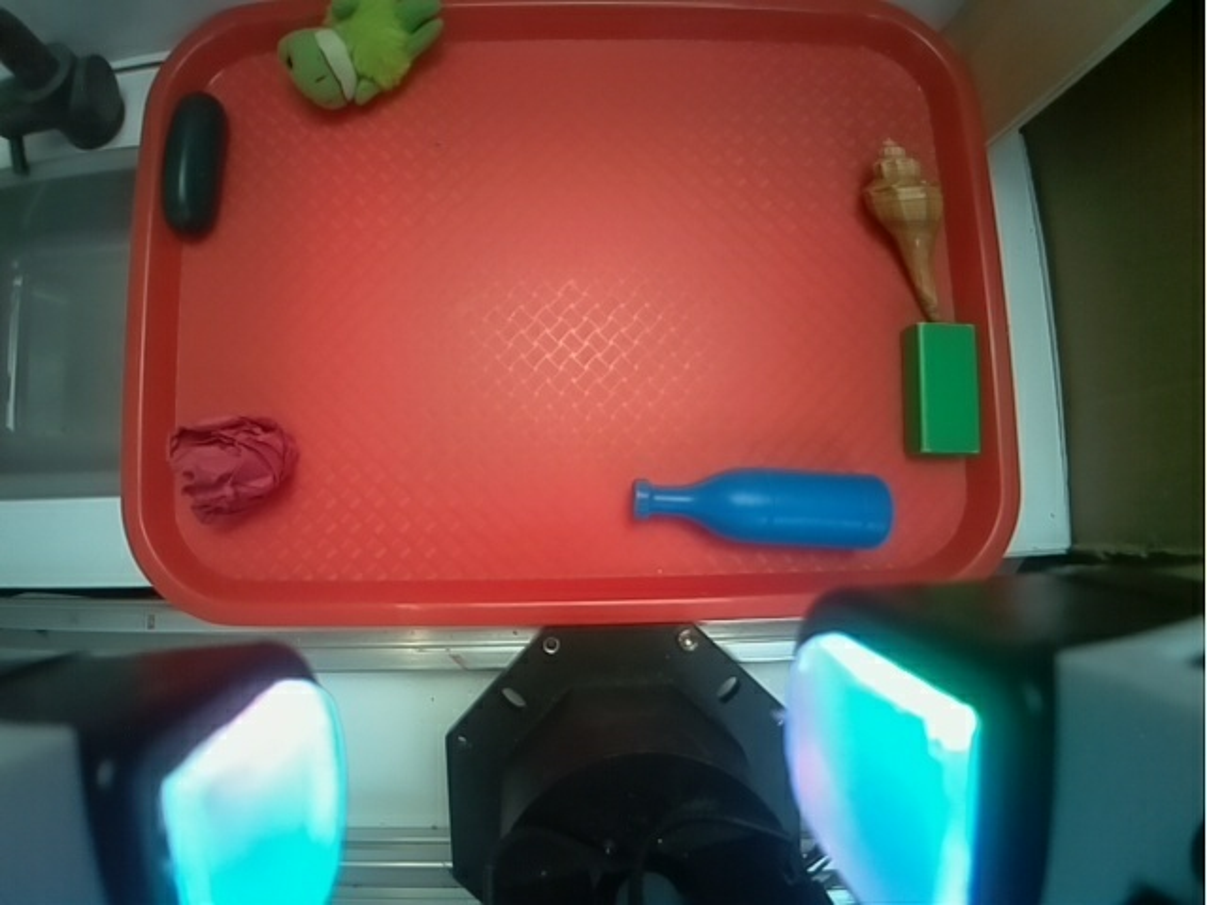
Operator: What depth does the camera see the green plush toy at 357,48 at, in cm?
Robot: 28.2cm
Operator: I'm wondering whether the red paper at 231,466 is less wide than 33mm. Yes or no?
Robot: no
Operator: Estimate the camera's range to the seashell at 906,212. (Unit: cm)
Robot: 29.1cm
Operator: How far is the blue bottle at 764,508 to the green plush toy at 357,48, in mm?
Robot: 286mm
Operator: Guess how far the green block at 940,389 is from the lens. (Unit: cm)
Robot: 28.8cm
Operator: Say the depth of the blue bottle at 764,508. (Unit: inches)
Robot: 10.8in
